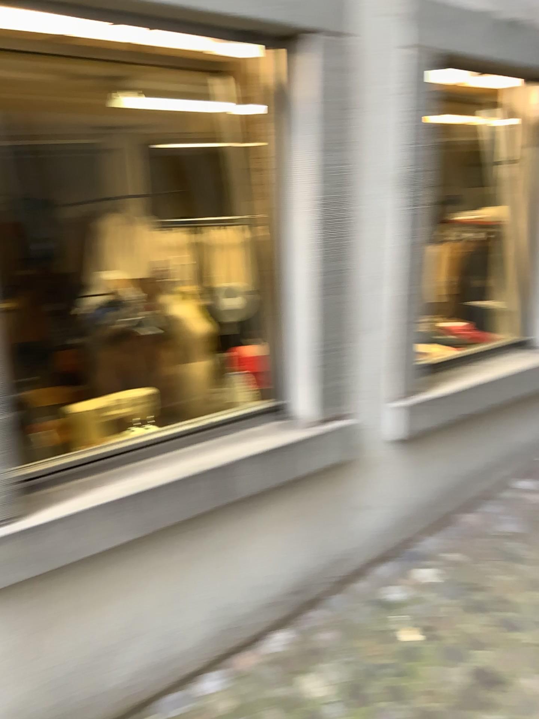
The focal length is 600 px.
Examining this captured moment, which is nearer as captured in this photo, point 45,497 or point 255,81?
point 45,497

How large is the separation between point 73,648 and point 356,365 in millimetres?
1230

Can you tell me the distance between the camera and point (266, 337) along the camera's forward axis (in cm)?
189

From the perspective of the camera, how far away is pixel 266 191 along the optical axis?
69.6 inches

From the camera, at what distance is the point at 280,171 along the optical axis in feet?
5.76

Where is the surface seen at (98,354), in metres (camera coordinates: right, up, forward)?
(-1.03, -0.01, 3.62)

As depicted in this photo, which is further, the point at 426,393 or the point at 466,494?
the point at 466,494

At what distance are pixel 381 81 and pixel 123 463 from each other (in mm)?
1437

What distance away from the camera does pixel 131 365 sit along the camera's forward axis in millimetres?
3631

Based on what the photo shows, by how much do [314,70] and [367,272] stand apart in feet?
2.18

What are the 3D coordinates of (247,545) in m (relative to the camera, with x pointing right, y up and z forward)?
(-0.07, -0.63, 1.94)

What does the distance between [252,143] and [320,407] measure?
2.90ft

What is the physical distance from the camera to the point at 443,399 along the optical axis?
2.44 metres

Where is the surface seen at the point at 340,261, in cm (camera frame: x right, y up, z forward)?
(24, 30, 198)

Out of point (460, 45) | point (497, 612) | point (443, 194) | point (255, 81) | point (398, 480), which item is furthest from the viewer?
point (443, 194)

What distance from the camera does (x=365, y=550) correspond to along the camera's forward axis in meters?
2.31

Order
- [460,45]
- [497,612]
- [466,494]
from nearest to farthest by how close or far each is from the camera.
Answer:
[497,612], [460,45], [466,494]

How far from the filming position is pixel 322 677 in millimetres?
1771

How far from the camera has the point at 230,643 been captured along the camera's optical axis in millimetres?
1938

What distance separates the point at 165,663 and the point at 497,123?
2568 mm

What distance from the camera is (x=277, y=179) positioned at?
176 centimetres

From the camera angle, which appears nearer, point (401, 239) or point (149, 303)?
point (401, 239)

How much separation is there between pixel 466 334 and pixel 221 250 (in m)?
1.39
